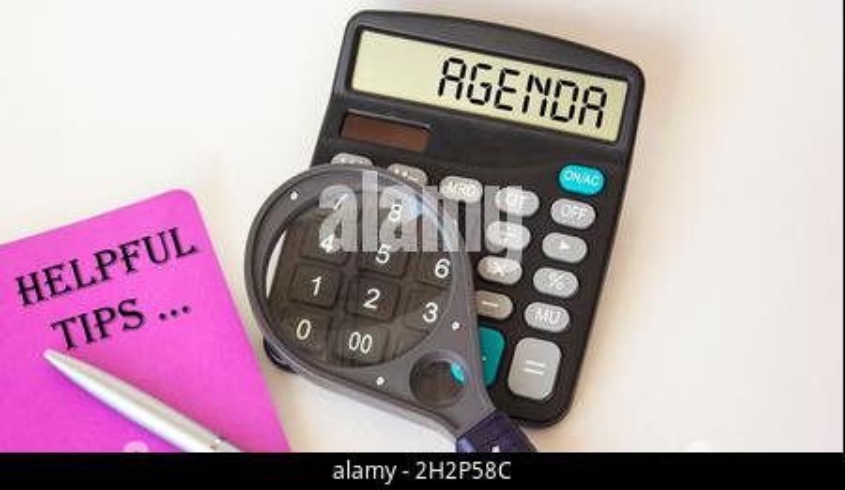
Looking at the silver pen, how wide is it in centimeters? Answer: 1.1
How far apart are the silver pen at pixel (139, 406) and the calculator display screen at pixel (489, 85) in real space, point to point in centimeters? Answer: 19.6
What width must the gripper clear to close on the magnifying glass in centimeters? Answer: 8.3
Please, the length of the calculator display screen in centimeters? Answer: 11.2
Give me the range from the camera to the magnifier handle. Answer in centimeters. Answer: 64.8
